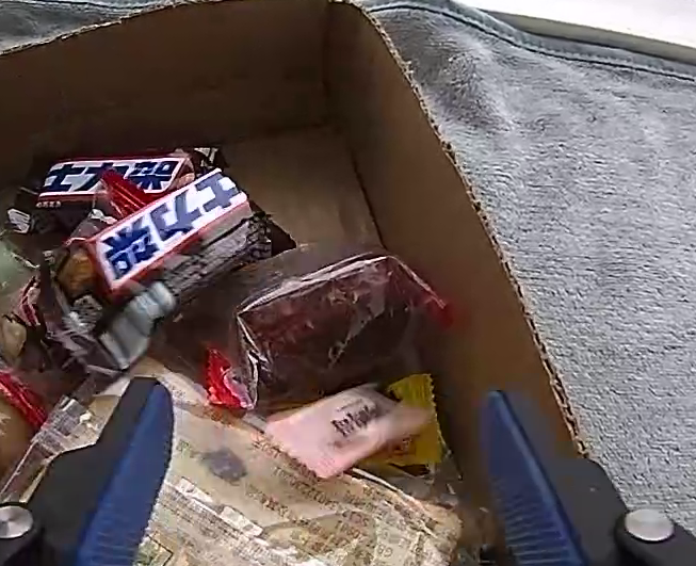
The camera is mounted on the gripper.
### does the camera sit more than 6 inches from point x=581, y=476
No

### What's the depth to point x=640, y=280?
9.0 inches

### How far off is point x=55, y=529 from whoever took this picture?
2.9 inches

### Give me the depth of point x=44, y=351.
6.7 inches

### Which is closer to where the photo was taken from, point x=683, y=141 or point x=68, y=327?
Point x=68, y=327

### How much distance separates the camera from point x=429, y=19?
10.8 inches

### how far is point x=68, y=327 from point x=429, y=19 in real life
8.0 inches

